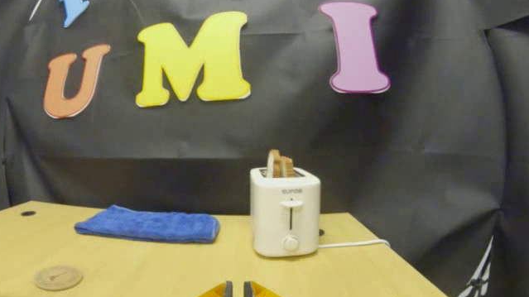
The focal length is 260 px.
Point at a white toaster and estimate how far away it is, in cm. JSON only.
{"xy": [285, 196], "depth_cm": 45.0}
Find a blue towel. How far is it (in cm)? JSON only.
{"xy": [170, 227], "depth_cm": 59.3}
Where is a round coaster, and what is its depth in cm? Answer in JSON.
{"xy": [60, 276], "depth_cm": 34.2}
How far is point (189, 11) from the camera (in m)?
0.672
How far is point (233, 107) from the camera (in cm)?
68.3
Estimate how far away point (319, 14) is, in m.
0.583
